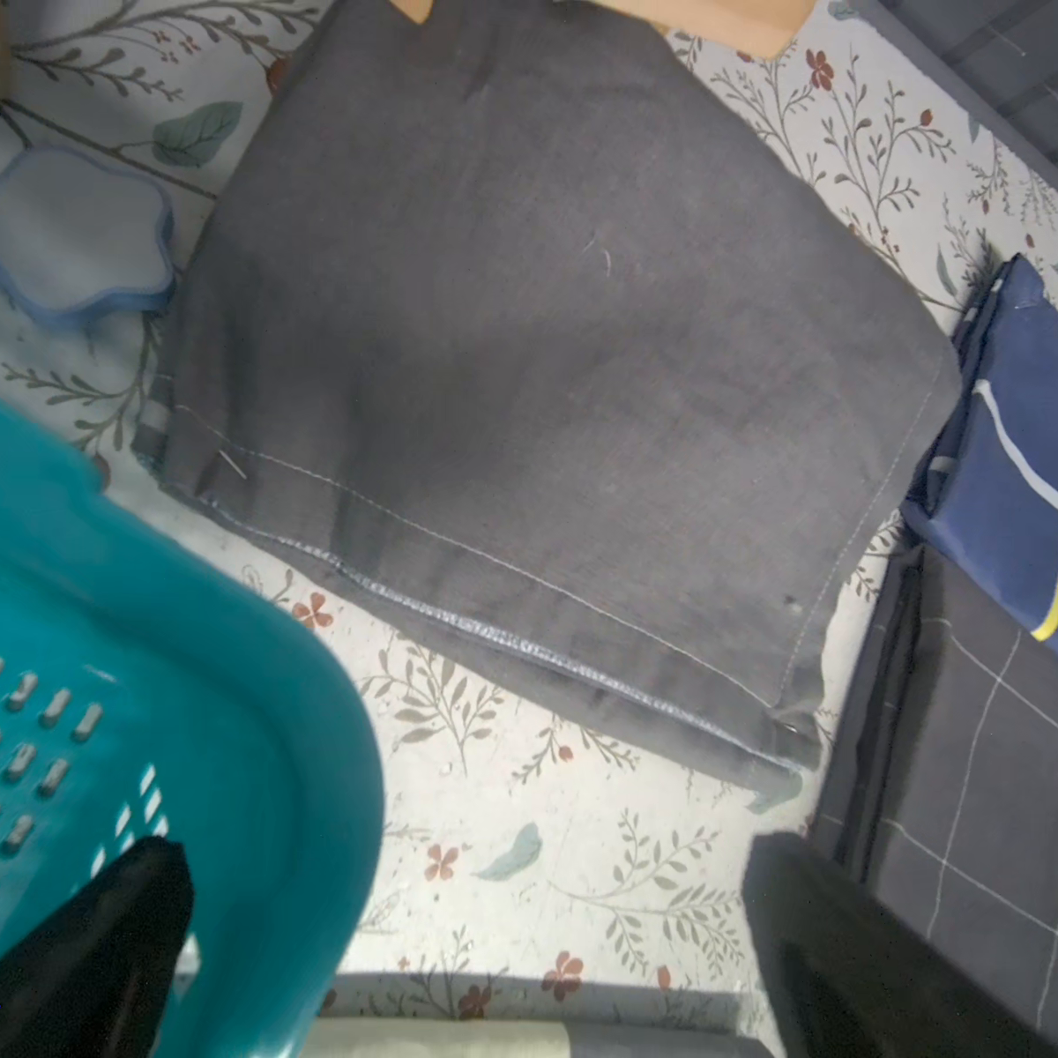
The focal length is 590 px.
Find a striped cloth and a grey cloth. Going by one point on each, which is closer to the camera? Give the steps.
Striped cloth: pixel (1046, 497), depth ≈ 30.7 cm
Grey cloth: pixel (563, 391), depth ≈ 17.7 cm
Compare the depths: 17.7 < 30.7
Closer: grey cloth
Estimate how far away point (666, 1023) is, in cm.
23.3
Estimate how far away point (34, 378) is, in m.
0.163
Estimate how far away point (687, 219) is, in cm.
18.0
